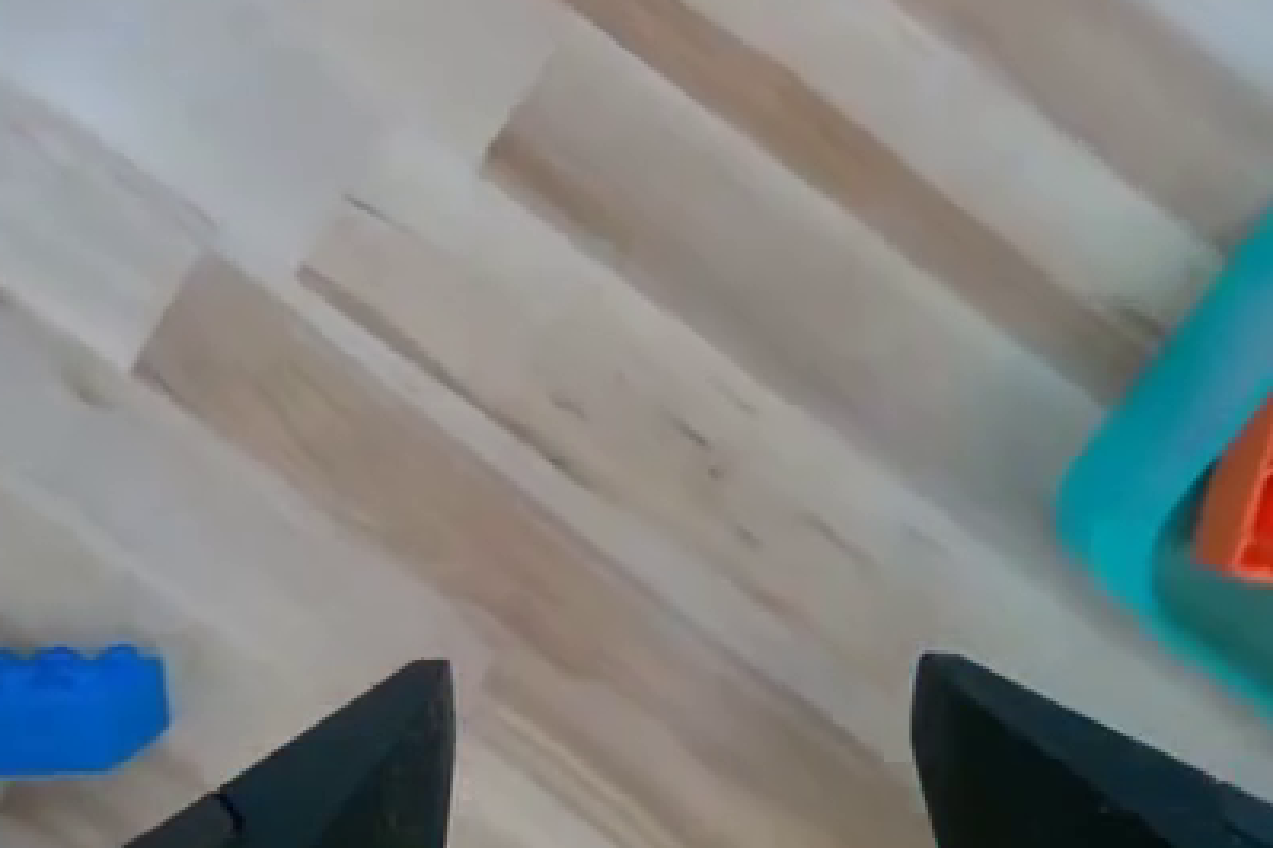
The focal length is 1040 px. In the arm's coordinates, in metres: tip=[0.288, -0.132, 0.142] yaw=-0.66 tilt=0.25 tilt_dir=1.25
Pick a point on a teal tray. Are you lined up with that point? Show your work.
Teal tray: at (1153, 454)
Spot straight below the gripper: (691, 515)
Offset right in the image ≈ 0.097 m
Offset up in the image ≈ 0.018 m
Image right, in the arm's axes = (cos(yaw), sin(yaw)) = (cos(-0.66), sin(-0.66)) = (0.790, -0.613)
Image up, in the arm's axes = (-sin(yaw), cos(yaw)) = (0.613, 0.790)
Move = offset right × image right + offset up × image up = 0.097 × (0.790, -0.613) + 0.018 × (0.613, 0.790) = (0.088, -0.045) m
Goal = tip + move = (0.288, -0.132) + (0.088, -0.045) = (0.376, -0.177) m
Distance to move = √(0.088² + (-0.045)²) = 0.099 m
Lined up (within 0.02 m)? 0.099 ≥ 0.02, so no
